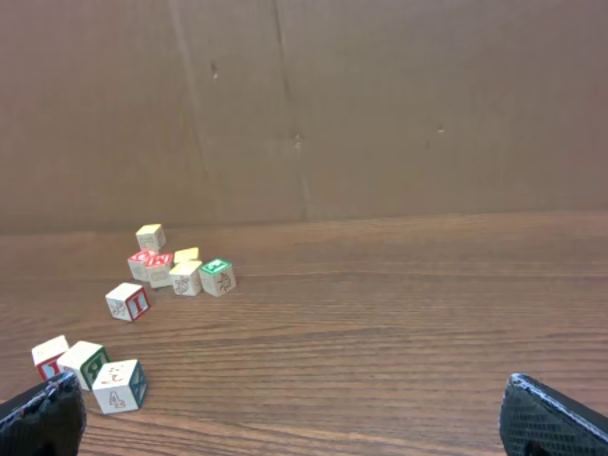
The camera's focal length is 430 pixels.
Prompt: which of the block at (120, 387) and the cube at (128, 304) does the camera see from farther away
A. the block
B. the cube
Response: B. the cube

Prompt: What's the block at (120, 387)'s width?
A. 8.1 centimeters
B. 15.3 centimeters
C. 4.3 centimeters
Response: C. 4.3 centimeters

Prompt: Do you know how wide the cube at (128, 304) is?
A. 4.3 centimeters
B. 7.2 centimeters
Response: A. 4.3 centimeters

